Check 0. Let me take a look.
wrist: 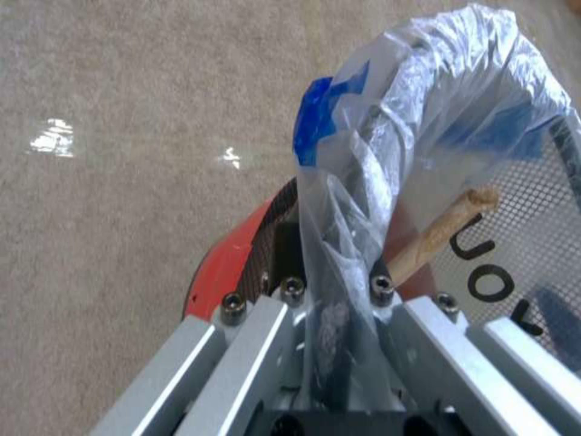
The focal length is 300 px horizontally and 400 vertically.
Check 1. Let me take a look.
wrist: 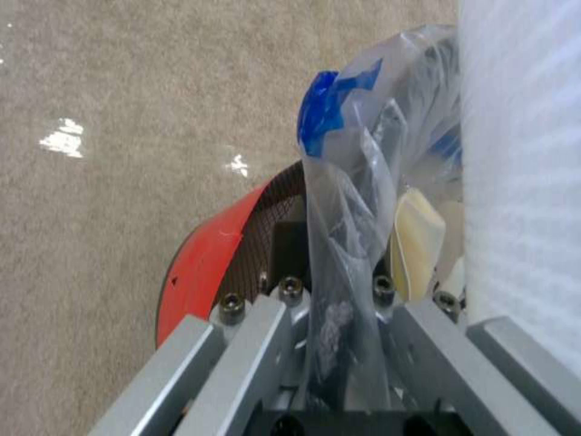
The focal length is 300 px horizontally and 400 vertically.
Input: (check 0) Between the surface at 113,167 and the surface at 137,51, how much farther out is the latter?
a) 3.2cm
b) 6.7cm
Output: b
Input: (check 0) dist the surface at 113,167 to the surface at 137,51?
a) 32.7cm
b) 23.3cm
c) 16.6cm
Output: c
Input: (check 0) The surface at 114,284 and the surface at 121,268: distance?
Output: 1.7cm
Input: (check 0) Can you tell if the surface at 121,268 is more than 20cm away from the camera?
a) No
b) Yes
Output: b
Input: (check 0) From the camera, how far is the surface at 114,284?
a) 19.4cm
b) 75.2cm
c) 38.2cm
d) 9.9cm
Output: c
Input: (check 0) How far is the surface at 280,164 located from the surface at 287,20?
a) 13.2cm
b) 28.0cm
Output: b
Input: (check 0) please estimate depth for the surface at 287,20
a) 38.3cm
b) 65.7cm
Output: b
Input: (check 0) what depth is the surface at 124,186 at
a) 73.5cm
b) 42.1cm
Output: b
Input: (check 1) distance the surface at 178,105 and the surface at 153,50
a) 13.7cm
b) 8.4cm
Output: b
